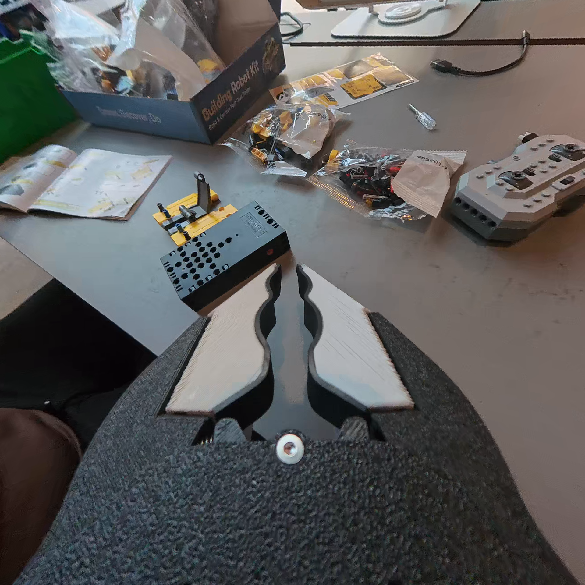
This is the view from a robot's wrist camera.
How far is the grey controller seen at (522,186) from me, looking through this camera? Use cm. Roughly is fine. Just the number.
18

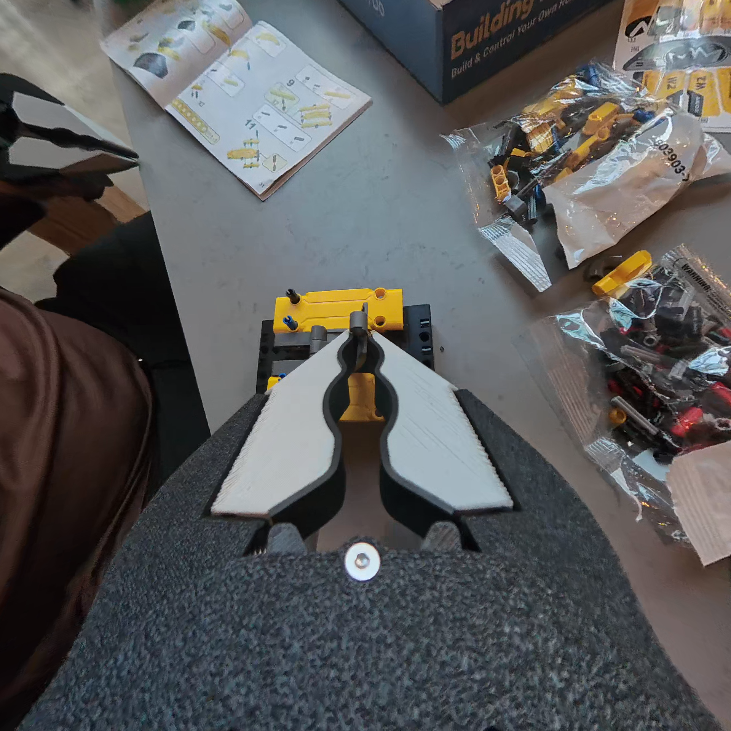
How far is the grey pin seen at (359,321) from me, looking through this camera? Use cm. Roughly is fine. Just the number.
13

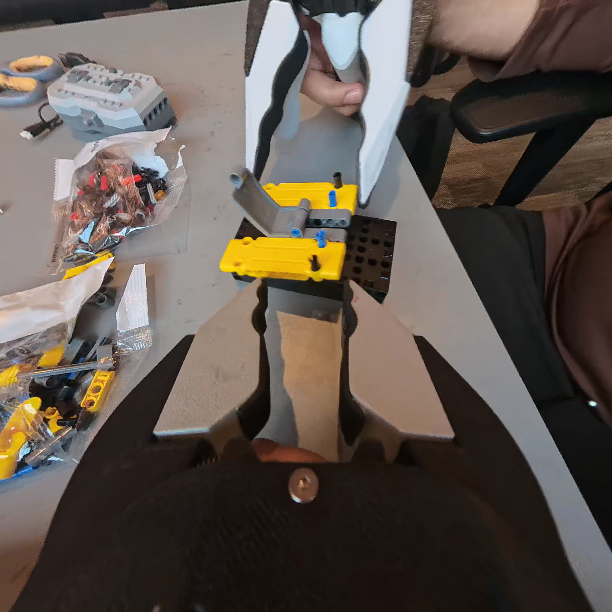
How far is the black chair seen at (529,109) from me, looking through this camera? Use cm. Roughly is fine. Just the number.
24

